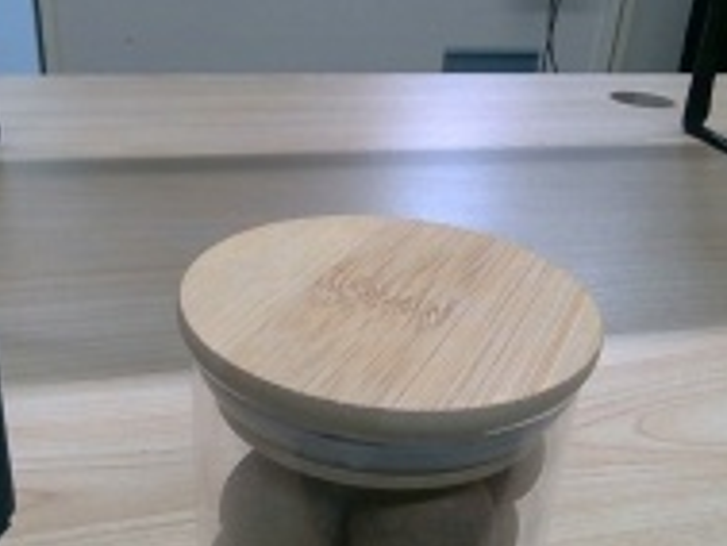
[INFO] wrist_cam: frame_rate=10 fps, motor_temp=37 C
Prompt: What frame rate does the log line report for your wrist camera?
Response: 10 fps

Prompt: How far does the surface at (482, 248) lie from the point of view of this shot? Roughly is fine.
Response: Roughly 165 millimetres.

Prompt: Is the untouched jar at (378, 490) less than 300 millimetres out from the lens? Return a boolean.
Response: true

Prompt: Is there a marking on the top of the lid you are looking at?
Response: Yes, there is a faint marking near the middle of the lid.

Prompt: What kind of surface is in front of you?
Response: A light wood-grain tabletop

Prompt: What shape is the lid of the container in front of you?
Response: Round, like a disc

